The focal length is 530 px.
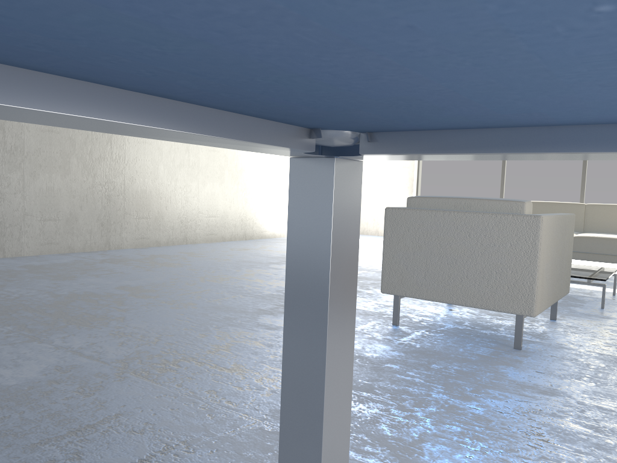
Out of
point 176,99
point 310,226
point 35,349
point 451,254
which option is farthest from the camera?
point 451,254

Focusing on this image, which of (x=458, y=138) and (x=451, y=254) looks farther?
(x=451, y=254)

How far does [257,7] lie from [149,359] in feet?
6.24

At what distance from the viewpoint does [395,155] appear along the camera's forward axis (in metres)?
0.88

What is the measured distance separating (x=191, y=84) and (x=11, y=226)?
4651 millimetres

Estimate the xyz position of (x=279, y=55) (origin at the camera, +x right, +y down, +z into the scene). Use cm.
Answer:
(-2, -13, 40)

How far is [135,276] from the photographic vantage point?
383cm

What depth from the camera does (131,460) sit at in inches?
50.0

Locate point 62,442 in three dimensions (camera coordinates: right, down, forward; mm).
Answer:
(-618, 530, 1341)

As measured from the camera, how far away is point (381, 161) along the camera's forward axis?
845cm

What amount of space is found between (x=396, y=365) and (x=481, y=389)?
0.34 m

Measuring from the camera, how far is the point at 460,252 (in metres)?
2.46

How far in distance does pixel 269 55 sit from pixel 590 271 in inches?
150

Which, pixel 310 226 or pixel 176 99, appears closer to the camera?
pixel 176 99

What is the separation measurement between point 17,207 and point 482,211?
388 cm

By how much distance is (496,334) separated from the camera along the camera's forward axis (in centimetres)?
260

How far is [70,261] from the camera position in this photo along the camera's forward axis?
4437mm

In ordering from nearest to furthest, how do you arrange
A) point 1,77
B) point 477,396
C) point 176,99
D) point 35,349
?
point 1,77 → point 176,99 → point 477,396 → point 35,349

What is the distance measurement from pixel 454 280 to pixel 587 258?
2811 mm

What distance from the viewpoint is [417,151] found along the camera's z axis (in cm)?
83

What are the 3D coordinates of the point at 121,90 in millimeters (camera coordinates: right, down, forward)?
(-200, -150, 571)

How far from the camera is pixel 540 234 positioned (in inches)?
89.1

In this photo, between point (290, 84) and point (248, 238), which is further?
point (248, 238)
